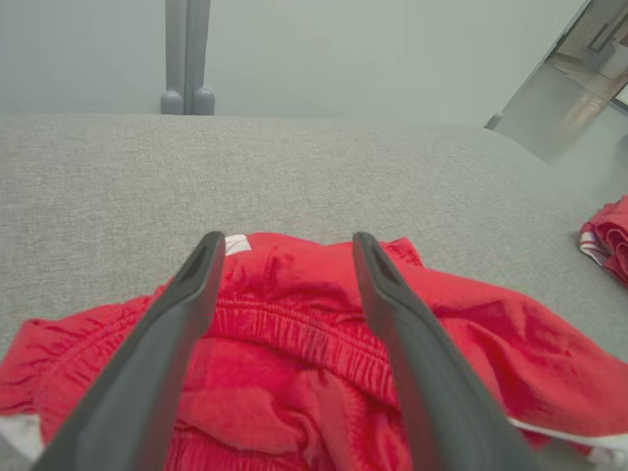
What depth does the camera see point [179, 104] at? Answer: In camera coordinates, point [179, 104] has a depth of 58.5 centimeters.
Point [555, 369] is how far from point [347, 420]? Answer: The distance of point [347, 420] from point [555, 369] is about 10.3 centimeters.
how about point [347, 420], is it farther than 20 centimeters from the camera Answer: nope
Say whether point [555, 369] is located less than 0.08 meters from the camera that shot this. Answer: nope
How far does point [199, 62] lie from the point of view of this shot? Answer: In this image, the depth of point [199, 62] is roughly 55.6 centimeters.
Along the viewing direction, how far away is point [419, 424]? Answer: Measured from the camera, point [419, 424] is 6.7 centimeters away.
